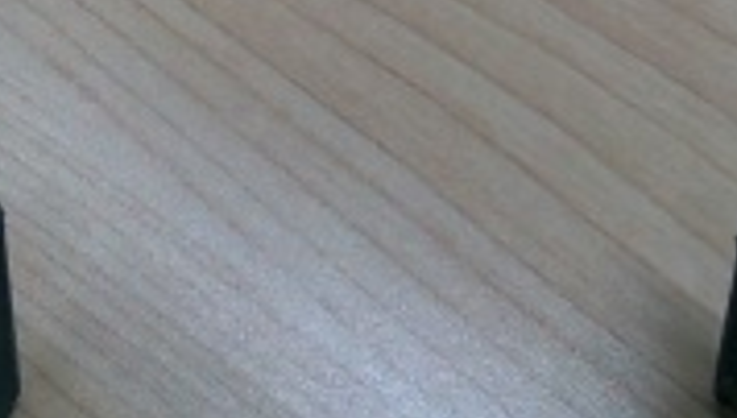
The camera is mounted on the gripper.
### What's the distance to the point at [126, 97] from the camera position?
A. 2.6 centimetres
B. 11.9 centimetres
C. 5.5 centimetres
B. 11.9 centimetres

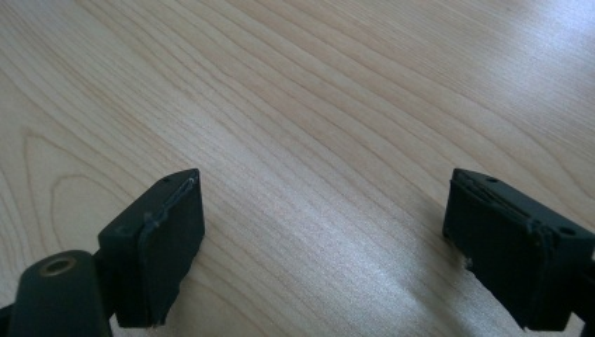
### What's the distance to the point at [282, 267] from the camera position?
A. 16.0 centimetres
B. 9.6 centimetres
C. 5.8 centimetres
B. 9.6 centimetres

